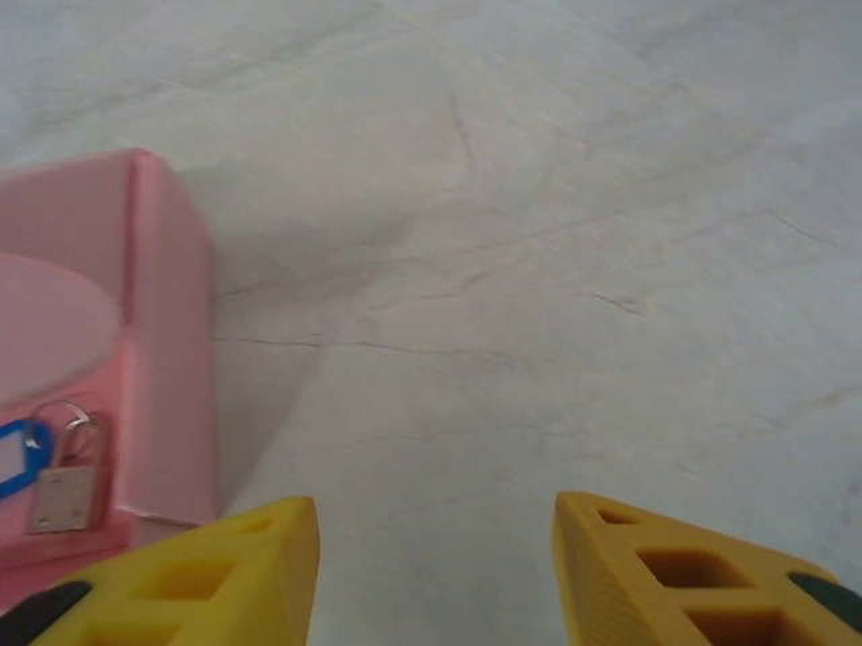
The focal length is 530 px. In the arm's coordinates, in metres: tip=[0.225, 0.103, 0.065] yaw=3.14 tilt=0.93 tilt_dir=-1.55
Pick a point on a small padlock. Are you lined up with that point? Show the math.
Small padlock: pixel (70, 498)
Going straight down, the gripper lands at: (441, 548)
Offset right in the image ≈ -0.104 m
Offset up in the image ≈ 0.013 m
Image right, in the arm's axes = (cos(yaw), sin(yaw)) = (cos(3.14), sin(3.14)) = (-1.000, 0.002)
Image up, in the arm's axes = (-sin(yaw), cos(yaw)) = (-0.002, -1.000)
Move = offset right × image right + offset up × image up = -0.104 × (-1.000, 0.002) + 0.013 × (-0.002, -1.000) = (0.104, -0.013) m
Goal = tip + move = (0.225, 0.103) + (0.104, -0.013) = (0.329, 0.090) m
Length of the move = √(0.104² + (-0.013)²) = 0.105 m
Lined up (within 0.02 m)? 0.105 ≥ 0.02, so no
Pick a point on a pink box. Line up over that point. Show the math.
Pink box: pixel (142, 276)
Going straight down, the gripper lands at: (441, 548)
Offset right in the image ≈ -0.076 m
Offset up in the image ≈ 0.063 m
Image right, in the arm's axes = (cos(yaw), sin(yaw)) = (cos(3.14), sin(3.14)) = (-1.000, 0.002)
Image up, in the arm's axes = (-sin(yaw), cos(yaw)) = (-0.002, -1.000)
Move = offset right × image right + offset up × image up = -0.076 × (-1.000, 0.002) + 0.063 × (-0.002, -1.000) = (0.076, -0.063) m
Goal = tip + move = (0.225, 0.103) + (0.076, -0.063) = (0.301, 0.040) m
Length of the move = √(0.076² + (-0.063)²) = 0.099 m
Already lined up (within 0.02 m)? 0.099 ≥ 0.02, so no
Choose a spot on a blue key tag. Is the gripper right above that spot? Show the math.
Blue key tag: pixel (24, 438)
Going straight down, the gripper lands at: (441, 548)
Offset right in the image ≈ -0.124 m
Offset up in the image ≈ 0.031 m
Image right, in the arm's axes = (cos(yaw), sin(yaw)) = (cos(3.14), sin(3.14)) = (-1.000, 0.002)
Image up, in the arm's axes = (-sin(yaw), cos(yaw)) = (-0.002, -1.000)
Move = offset right × image right + offset up × image up = -0.124 × (-1.000, 0.002) + 0.031 × (-0.002, -1.000) = (0.124, -0.031) m
Goal = tip + move = (0.225, 0.103) + (0.124, -0.031) = (0.349, 0.072) m
Length of the move = √(0.124² + (-0.031)²) = 0.128 m
Lined up (within 0.02 m)? 0.128 ≥ 0.02, so no
